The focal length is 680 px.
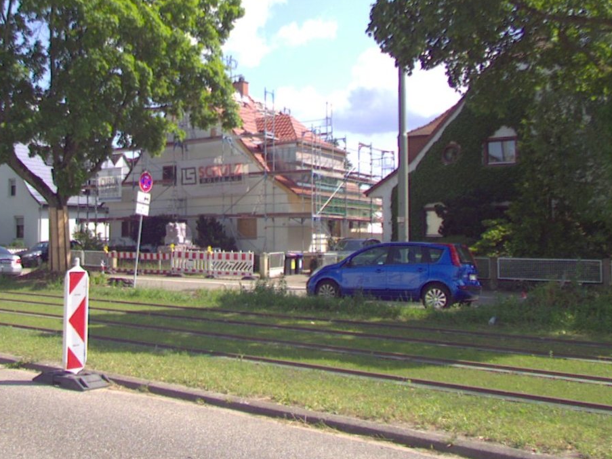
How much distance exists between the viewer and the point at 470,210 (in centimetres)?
2660

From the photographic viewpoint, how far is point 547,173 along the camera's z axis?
23209 mm

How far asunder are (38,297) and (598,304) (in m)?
13.2

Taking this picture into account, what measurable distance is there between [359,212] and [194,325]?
28.7m

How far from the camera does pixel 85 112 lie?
1908cm

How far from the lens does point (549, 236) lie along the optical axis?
24457mm

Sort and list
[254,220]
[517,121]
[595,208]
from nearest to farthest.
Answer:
[595,208] → [517,121] → [254,220]

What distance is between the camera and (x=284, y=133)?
3618cm

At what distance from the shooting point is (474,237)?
2657 cm

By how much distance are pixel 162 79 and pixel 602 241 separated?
14605mm

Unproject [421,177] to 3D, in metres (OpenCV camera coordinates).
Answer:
(4.74, -2.15, 30.01)

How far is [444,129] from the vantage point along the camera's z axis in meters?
29.7

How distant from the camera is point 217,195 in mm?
34369

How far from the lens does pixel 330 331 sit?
1155cm

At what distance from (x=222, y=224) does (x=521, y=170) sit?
579 inches

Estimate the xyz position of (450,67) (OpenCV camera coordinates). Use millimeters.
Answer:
(3613, -4058, 18204)

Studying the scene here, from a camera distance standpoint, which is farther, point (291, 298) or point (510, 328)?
point (291, 298)

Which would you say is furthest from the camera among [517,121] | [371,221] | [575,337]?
[371,221]

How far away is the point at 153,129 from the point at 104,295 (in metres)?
8.63

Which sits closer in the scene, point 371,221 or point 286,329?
point 286,329

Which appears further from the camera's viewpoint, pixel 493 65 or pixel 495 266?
pixel 495 266

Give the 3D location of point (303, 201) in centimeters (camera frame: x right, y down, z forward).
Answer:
(-19, -134, 3343)

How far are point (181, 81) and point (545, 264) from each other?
12.4 metres
